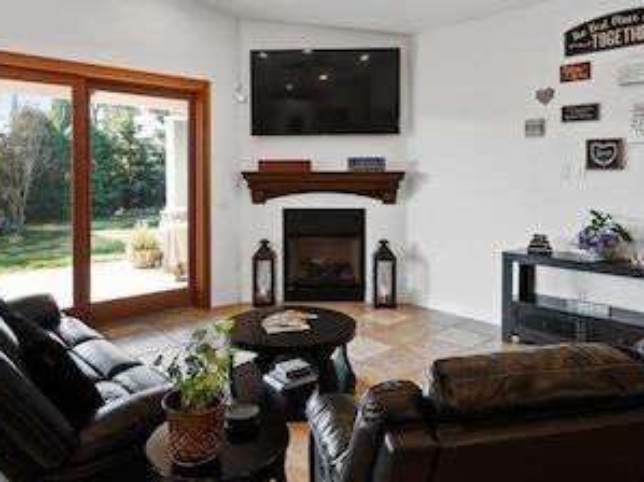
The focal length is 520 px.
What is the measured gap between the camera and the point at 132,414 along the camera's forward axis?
6.48ft

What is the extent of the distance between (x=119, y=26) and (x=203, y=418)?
408cm

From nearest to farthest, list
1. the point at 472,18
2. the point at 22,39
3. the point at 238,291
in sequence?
the point at 22,39 < the point at 472,18 < the point at 238,291

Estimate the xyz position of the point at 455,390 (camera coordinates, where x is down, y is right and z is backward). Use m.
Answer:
(0.36, 0.33, -1.32)

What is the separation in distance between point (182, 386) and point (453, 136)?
14.0ft

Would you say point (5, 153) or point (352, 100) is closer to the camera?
point (5, 153)

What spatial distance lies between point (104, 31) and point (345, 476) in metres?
4.37

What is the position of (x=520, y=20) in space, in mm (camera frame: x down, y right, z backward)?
(-2054, 1825, -4564)

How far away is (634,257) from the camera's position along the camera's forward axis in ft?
13.4

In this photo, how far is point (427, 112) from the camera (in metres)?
5.36

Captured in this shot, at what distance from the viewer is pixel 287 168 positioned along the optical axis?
5488 millimetres

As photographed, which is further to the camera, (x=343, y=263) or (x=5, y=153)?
(x=343, y=263)

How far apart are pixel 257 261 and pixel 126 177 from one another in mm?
1587

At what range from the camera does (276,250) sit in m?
5.70

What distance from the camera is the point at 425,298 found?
5.61 m

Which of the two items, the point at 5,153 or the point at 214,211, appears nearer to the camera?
the point at 5,153

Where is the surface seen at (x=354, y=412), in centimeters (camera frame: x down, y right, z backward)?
(58, 11, -189)

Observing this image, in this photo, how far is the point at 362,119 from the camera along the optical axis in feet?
17.6

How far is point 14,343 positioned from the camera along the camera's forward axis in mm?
2022

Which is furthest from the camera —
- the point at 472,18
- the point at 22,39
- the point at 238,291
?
the point at 238,291

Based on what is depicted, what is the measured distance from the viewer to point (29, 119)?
13.8ft

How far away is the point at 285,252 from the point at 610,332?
314cm

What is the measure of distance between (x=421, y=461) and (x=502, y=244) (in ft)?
13.1
